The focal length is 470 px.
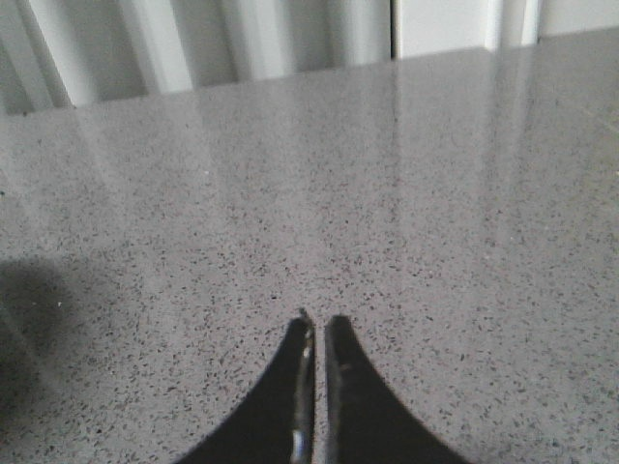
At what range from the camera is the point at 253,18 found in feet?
1.99

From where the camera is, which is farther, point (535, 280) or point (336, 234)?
point (336, 234)

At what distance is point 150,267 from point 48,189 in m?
0.18

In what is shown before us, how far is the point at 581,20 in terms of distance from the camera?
64.1 cm

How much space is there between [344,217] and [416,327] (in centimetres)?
11.5

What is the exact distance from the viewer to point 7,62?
0.61 meters

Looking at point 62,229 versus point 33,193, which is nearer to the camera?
point 62,229

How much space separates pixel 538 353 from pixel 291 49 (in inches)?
20.34

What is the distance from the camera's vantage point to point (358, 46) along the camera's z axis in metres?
0.64

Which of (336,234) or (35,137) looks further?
(35,137)

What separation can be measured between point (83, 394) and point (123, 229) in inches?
5.98

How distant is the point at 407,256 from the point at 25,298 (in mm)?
248

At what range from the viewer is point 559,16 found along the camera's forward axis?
635 mm

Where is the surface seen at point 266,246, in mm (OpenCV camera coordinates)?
(-32, 17, 326)

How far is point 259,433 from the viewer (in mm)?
69

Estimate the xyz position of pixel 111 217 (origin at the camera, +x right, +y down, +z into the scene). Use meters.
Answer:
(-0.161, -0.003, 0.381)

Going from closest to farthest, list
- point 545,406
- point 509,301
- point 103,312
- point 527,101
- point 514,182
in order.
point 545,406 < point 509,301 < point 103,312 < point 514,182 < point 527,101

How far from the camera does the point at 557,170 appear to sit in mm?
363

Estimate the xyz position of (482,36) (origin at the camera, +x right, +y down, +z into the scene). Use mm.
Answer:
(226, -249, 640)

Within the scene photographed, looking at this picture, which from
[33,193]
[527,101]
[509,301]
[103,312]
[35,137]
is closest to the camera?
[509,301]

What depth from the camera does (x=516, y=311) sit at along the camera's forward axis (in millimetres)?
252

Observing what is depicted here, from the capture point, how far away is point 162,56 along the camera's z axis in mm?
618

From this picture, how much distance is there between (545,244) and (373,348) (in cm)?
13.5
